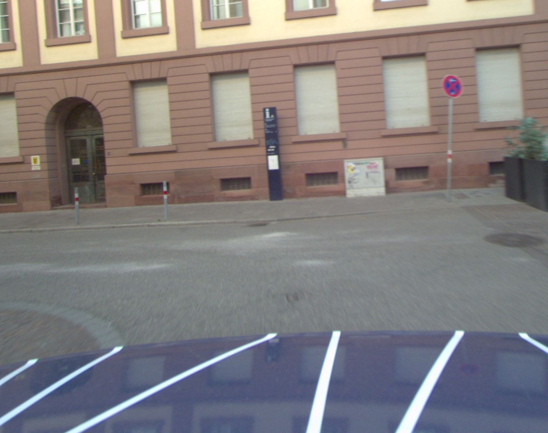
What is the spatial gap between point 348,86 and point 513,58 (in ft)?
15.9

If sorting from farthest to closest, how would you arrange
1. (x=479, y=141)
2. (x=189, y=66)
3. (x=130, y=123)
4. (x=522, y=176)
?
(x=130, y=123)
(x=189, y=66)
(x=479, y=141)
(x=522, y=176)

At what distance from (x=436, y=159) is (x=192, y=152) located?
7506mm

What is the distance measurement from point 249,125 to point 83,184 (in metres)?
7.41

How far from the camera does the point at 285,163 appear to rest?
11.1 metres

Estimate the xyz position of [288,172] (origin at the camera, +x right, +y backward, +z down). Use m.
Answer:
(0.52, -11.14, -1.34)

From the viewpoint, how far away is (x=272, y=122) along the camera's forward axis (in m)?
10.7

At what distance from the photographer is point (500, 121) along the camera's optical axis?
9341mm

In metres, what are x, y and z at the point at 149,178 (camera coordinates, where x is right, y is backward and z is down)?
(-3.81, -12.41, -1.29)

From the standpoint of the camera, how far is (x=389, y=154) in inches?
402

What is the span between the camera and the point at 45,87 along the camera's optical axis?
12881 mm

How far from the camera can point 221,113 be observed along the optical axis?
11642mm

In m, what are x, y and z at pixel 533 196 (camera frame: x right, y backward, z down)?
(5.25, -6.61, -0.33)

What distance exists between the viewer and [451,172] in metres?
9.78

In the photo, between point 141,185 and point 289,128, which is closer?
point 289,128

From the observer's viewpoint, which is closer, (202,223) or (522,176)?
(522,176)

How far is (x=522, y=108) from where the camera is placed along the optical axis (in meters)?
9.07

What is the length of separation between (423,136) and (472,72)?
2.29 metres

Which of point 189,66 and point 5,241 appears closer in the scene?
point 5,241

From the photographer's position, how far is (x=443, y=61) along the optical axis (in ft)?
30.3

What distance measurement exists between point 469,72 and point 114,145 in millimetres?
11315

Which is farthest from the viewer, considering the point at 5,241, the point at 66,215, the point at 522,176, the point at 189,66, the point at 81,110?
the point at 81,110

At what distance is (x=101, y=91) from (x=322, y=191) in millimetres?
7896
